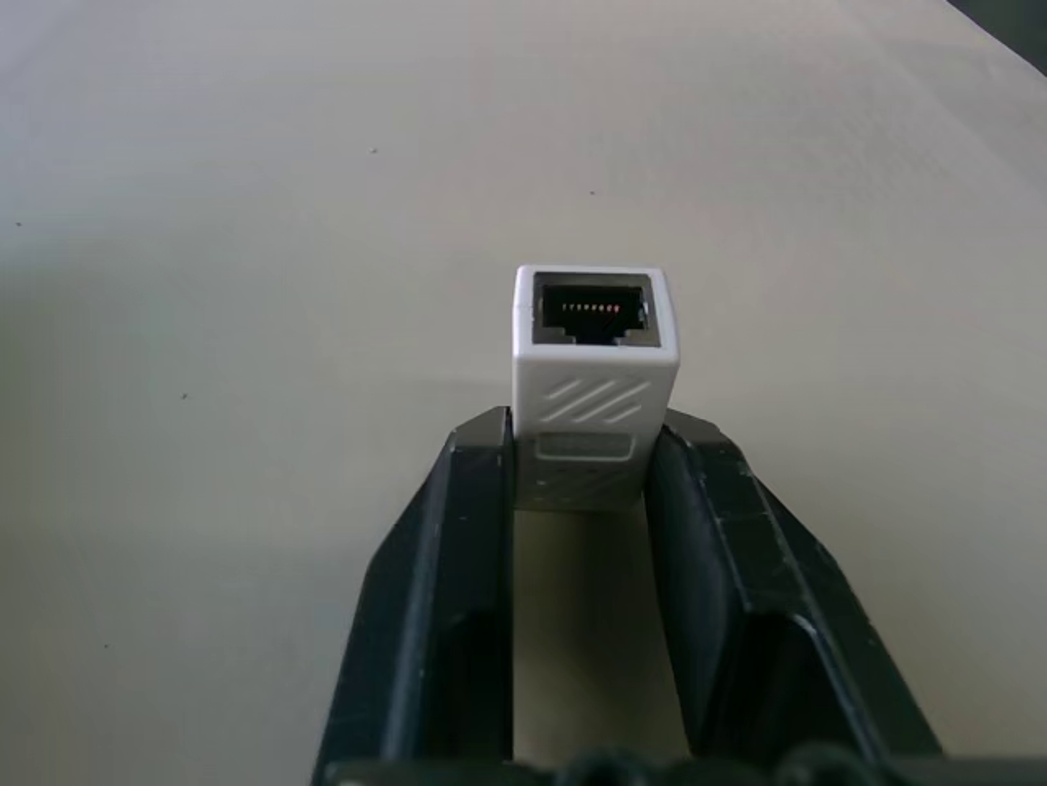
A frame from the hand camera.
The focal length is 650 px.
**Question:** how big is the white coupler lengthwise
Options: 2.5 centimetres | 3.6 centimetres
**Answer:** 3.6 centimetres

**Question:** narrower than 3.6 centimetres, the white coupler?
Options: Yes | No
**Answer:** Yes

